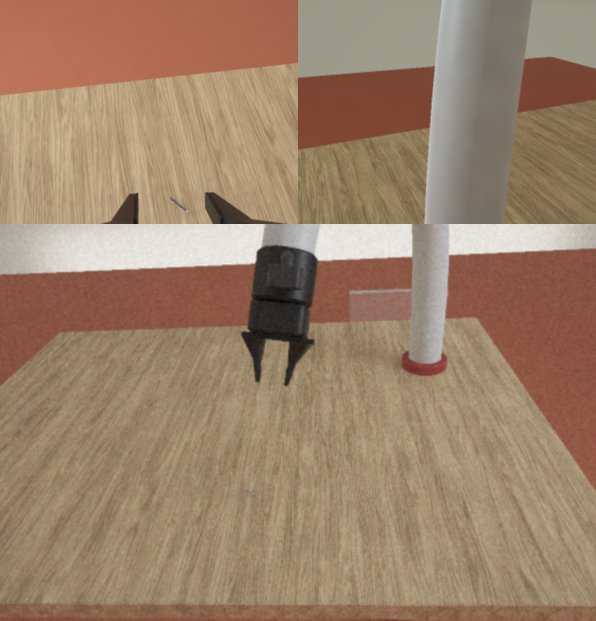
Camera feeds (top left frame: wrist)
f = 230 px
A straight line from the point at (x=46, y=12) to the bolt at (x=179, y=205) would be 167.6 centimeters long.
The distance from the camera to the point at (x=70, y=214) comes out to 26.3 centimeters.
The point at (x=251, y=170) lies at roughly 30.8 centimeters from the camera.
